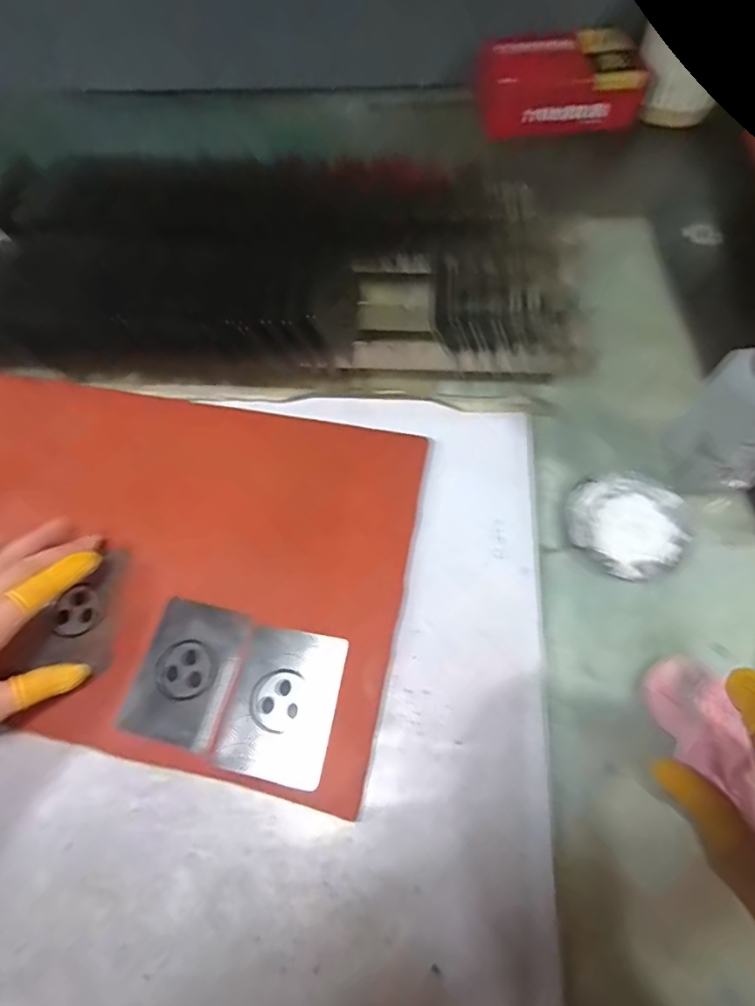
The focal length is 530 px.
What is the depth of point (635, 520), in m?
0.377
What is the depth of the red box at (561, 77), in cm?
57.7
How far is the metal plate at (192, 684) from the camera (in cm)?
34.3
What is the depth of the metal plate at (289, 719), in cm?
33.1
